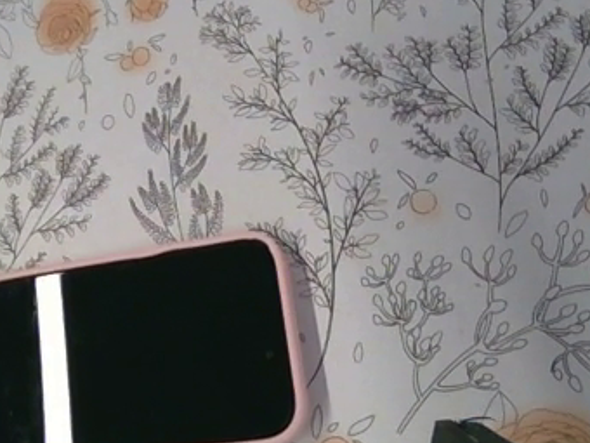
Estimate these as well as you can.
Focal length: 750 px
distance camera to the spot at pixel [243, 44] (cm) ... 30.6
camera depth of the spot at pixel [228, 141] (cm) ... 29.4
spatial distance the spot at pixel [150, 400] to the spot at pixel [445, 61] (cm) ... 16.5
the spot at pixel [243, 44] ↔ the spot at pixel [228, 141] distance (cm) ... 4.3
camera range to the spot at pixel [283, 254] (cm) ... 27.4
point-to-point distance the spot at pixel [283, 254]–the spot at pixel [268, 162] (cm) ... 3.8
